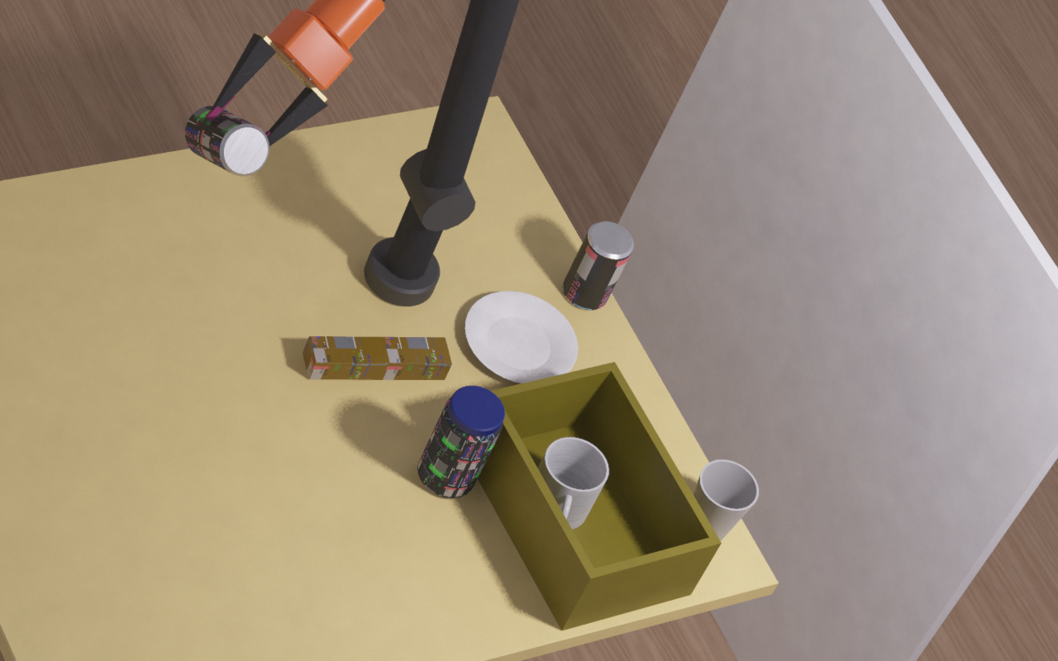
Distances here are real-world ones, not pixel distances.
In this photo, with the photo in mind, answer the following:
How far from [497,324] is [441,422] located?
320 mm

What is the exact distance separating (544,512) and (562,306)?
0.452m

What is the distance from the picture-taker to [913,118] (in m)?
4.734

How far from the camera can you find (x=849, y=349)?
16.296 feet

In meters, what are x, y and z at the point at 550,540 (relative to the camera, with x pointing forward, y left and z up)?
(4.395, -0.028, -0.267)

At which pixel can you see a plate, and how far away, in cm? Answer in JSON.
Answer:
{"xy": [521, 336], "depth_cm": 470.0}

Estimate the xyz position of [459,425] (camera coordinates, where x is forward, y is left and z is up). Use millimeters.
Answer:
(4387, 88, -120)

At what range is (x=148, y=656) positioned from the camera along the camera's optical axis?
4.204 m

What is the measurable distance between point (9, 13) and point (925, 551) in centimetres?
187.1

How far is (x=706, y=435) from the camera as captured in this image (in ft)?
17.523

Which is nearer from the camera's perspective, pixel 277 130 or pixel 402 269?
pixel 277 130

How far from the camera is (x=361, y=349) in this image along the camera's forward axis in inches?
179.40

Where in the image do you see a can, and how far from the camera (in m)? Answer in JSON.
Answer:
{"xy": [598, 265], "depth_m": 4.696}

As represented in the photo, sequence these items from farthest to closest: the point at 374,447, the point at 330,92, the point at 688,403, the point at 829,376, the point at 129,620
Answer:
the point at 330,92
the point at 688,403
the point at 829,376
the point at 374,447
the point at 129,620

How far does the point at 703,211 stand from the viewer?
17.165ft

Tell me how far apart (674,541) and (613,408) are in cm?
20.0

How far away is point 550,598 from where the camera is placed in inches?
174.15

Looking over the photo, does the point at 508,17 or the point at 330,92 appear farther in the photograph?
the point at 330,92

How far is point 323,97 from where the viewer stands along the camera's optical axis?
4326mm
